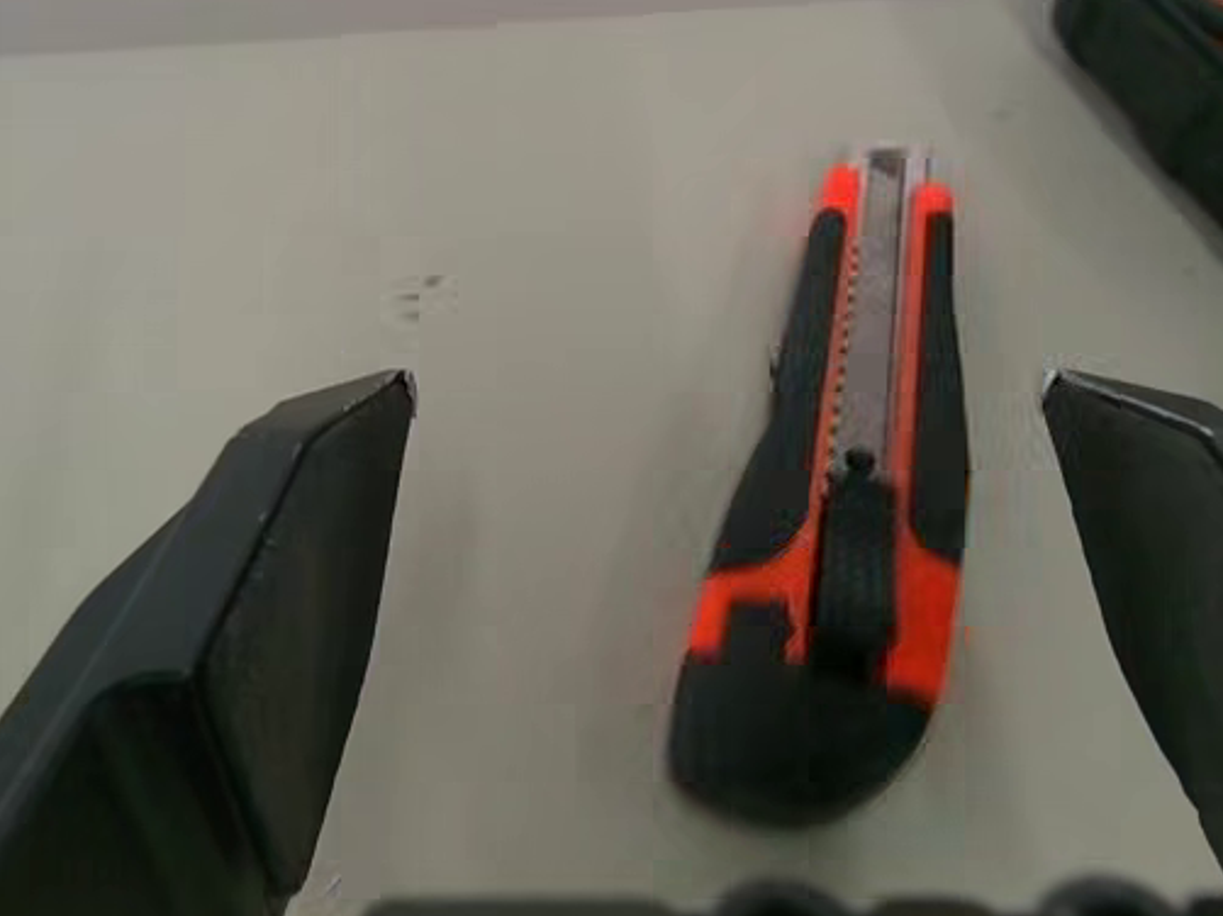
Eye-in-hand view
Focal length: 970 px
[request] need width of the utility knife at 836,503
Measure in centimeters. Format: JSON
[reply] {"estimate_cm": 3.6}
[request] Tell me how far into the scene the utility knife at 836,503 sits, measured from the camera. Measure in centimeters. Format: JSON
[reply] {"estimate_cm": 15.2}
